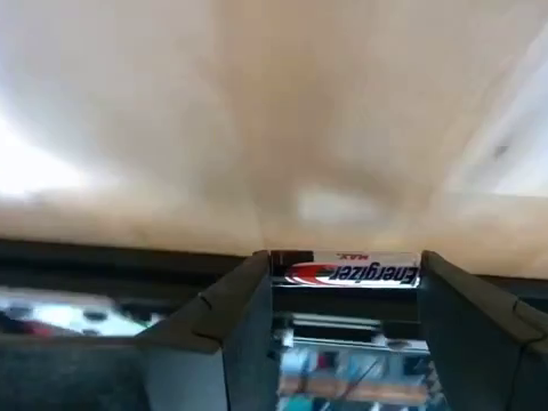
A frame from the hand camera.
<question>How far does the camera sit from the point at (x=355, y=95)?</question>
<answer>2.8 in or so.</answer>
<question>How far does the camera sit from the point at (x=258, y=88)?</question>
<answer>2.8 in or so.</answer>
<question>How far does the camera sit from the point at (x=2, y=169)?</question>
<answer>4.3 in or so.</answer>
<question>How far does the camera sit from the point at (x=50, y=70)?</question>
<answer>2.9 in or so.</answer>
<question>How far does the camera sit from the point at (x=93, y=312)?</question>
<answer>5.9 in or so.</answer>
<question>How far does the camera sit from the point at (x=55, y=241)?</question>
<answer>6.1 in or so.</answer>
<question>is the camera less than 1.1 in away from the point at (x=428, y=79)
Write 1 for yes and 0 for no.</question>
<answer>0</answer>
